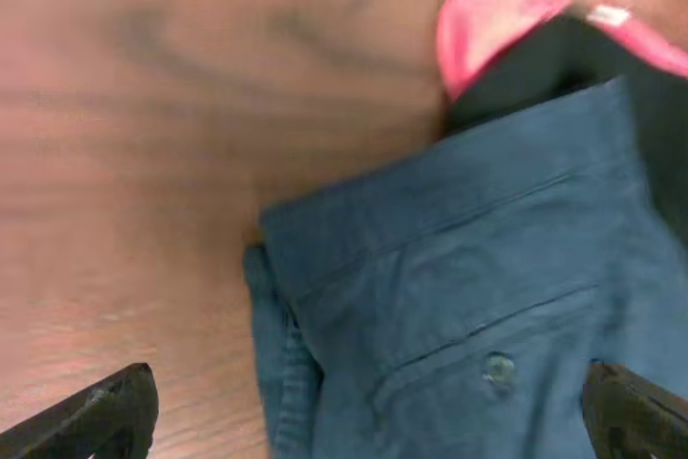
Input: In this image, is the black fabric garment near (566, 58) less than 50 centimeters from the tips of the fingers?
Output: Yep.
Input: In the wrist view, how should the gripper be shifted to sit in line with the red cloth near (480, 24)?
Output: Right by 6.1 centimeters, up by 8.0 centimeters.
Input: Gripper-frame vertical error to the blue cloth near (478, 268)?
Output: Down by 3.6 centimeters.
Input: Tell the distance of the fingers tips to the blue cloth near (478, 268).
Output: About 14.3 centimeters.
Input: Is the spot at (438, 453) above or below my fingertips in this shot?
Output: Below.
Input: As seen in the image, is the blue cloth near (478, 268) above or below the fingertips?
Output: Above.
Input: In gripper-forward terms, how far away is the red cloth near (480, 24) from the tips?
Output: About 19.0 centimeters.
